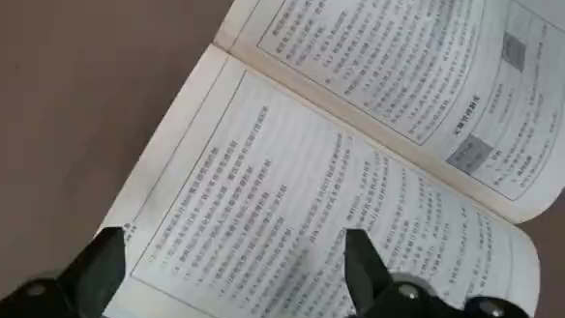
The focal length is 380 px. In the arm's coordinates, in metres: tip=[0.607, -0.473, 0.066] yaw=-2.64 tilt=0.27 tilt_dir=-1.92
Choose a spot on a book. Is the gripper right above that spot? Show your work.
Book: pixel (374, 90)
Spot straight below the gripper: (229, 217)
Gap right in the image ≈ 0.086 m
Gap up in the image ≈ 0.066 m
Image right, in the arm's axes = (cos(yaw), sin(yaw)) = (cos(-2.64), sin(-2.64)) = (-0.877, -0.481)
Image up, in the arm's axes = (-sin(yaw), cos(yaw)) = (0.481, -0.877)
Move = gap right × image right + gap up × image up = 0.086 × (-0.877, -0.481) + 0.066 × (0.481, -0.877) = (-0.044, -0.099) m
New position = tip + move = (0.607, -0.473) + (-0.044, -0.099) = (0.563, -0.572) m
Distance to move = √((-0.044)² + (-0.099)²) = 0.108 m
Lined up (within 0.02 m)? 0.108 ≥ 0.02, so no
